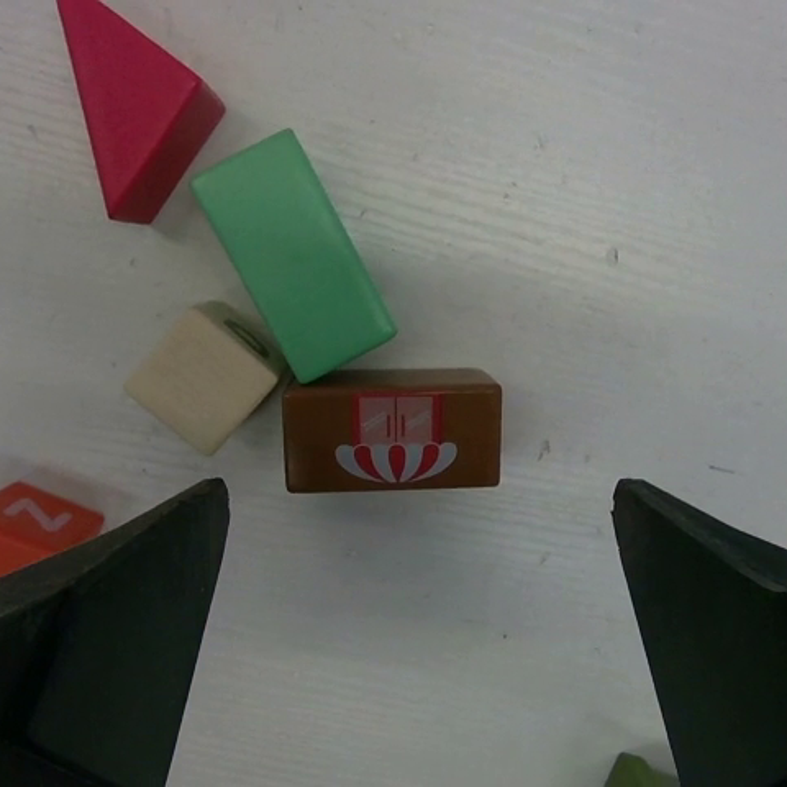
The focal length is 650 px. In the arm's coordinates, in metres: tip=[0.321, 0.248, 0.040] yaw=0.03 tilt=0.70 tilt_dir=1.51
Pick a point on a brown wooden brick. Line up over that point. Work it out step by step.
Brown wooden brick: pixel (364, 430)
Where the gripper would land: (419, 452)
Gap right in the picture ≈ -0.014 m
Gap up in the picture ≈ 0.006 m
Picture right, in the arm's axes = (cos(yaw), sin(yaw)) = (cos(0.03), sin(0.03)) = (1.000, 0.030)
Picture up, in the arm's axes = (-sin(yaw), cos(yaw)) = (-0.030, 1.000)
Move = gap right · picture right + gap up · picture up = -0.014 · (1.000, 0.030) + 0.006 · (-0.030, 1.000) = (-0.014, 0.006) m
Target = tip + move = (0.321, 0.248) + (-0.014, 0.006) = (0.307, 0.254) m
Distance to move = √((-0.014)² + 0.006²) = 0.015 m
Lined up to begin with (within 0.02 m)? 0.015 < 0.02, so yes
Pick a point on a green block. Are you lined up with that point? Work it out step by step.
Green block: pixel (263, 197)
Where the gripper would land: (419, 452)
Gap right in the picture ≈ -0.038 m
Gap up in the picture ≈ 0.066 m
Picture right, in the arm's axes = (cos(yaw), sin(yaw)) = (cos(0.03), sin(0.03)) = (1.000, 0.030)
Picture up, in the arm's axes = (-sin(yaw), cos(yaw)) = (-0.030, 1.000)
Move = gap right · picture right + gap up · picture up = -0.038 · (1.000, 0.030) + 0.066 · (-0.030, 1.000) = (-0.040, 0.065) m
Target = tip + move = (0.321, 0.248) + (-0.040, 0.065) = (0.281, 0.313) m
Distance to move = √((-0.040)² + 0.065²) = 0.076 m
Lined up (within 0.02 m)? 0.076 ≥ 0.02, so no
